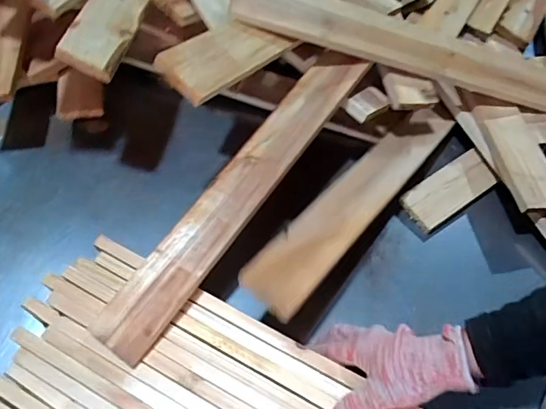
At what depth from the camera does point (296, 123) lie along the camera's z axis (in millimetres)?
535

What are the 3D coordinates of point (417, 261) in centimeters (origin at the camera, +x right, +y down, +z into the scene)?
(18.4, 7.3, 58.4)

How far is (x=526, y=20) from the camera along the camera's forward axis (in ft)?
2.386

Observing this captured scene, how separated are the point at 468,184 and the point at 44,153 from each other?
0.592 meters

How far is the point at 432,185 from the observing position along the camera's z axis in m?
0.626

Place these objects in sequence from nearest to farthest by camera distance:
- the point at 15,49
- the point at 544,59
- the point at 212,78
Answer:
the point at 212,78, the point at 15,49, the point at 544,59

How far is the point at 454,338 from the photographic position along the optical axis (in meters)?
0.413

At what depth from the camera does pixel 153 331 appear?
453 mm

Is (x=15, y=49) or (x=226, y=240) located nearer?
(x=226, y=240)

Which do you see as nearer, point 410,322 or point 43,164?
point 410,322

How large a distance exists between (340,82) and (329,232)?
7.49 inches

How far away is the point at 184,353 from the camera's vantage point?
1.509 feet

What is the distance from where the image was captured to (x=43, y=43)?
635 mm

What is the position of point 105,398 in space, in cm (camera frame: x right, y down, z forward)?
(-15.7, 18.3, 43.5)

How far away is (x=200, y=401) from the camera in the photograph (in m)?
0.436

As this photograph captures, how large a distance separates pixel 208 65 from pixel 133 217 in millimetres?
257

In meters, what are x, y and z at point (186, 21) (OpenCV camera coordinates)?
(-0.106, -0.225, 0.566)

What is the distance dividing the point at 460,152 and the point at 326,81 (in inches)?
9.97

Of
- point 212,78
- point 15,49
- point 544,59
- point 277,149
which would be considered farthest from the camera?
point 544,59

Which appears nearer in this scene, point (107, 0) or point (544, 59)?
point (107, 0)

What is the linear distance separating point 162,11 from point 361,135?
325mm

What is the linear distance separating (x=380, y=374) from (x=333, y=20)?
15.57 inches

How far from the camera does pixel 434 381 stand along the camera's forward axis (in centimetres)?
40.9
